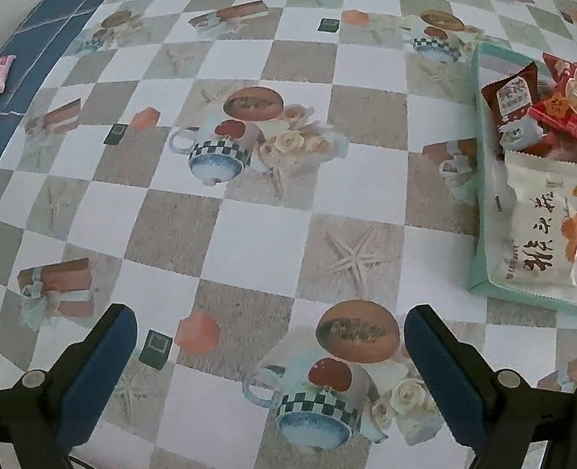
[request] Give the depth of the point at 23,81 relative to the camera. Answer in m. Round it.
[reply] Approximately 0.35 m
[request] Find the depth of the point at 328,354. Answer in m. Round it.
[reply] Approximately 0.20 m
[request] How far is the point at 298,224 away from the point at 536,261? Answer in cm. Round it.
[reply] Approximately 16 cm
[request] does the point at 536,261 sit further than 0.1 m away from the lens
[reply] Yep
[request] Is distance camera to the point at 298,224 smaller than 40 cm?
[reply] Yep
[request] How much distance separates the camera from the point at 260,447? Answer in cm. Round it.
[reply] Approximately 18 cm
